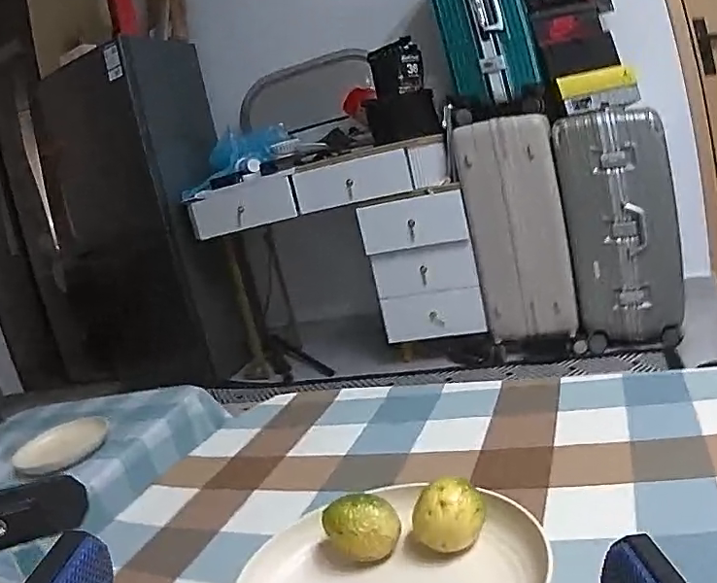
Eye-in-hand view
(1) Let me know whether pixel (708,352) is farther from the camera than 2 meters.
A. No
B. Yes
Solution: A. No
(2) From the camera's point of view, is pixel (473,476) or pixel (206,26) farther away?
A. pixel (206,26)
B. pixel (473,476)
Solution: A. pixel (206,26)
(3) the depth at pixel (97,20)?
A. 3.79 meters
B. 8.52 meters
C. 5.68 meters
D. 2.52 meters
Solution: D. 2.52 meters
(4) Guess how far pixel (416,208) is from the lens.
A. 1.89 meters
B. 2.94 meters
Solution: A. 1.89 meters
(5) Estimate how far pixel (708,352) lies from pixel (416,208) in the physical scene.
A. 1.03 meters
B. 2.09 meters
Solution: A. 1.03 meters
